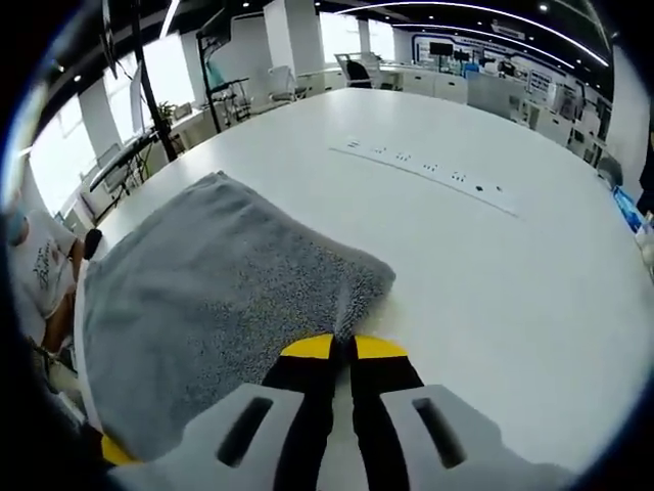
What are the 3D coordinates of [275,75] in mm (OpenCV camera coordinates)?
(-940, -2447, 2456)

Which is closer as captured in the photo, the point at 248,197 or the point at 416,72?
the point at 248,197

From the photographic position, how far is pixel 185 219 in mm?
218

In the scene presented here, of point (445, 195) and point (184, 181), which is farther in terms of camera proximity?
point (184, 181)

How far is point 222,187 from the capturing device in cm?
25.0

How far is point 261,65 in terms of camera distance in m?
3.195

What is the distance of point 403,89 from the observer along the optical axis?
81.34 inches

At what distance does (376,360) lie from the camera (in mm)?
81

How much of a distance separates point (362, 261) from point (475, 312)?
0.307ft

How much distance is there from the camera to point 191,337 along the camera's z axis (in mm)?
118

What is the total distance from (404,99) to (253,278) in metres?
0.712

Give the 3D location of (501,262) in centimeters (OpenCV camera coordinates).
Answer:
(14.5, 2.2, 14.9)

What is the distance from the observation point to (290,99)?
2487 millimetres

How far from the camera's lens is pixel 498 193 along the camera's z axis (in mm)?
213

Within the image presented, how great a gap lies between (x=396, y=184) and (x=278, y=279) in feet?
0.554

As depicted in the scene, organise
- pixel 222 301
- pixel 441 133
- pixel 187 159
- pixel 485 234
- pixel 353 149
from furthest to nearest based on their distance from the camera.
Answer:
pixel 187 159, pixel 441 133, pixel 353 149, pixel 485 234, pixel 222 301

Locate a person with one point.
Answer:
(36, 266)

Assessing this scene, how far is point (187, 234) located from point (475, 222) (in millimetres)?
307

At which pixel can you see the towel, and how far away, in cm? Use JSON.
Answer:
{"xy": [215, 286], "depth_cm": 14.8}
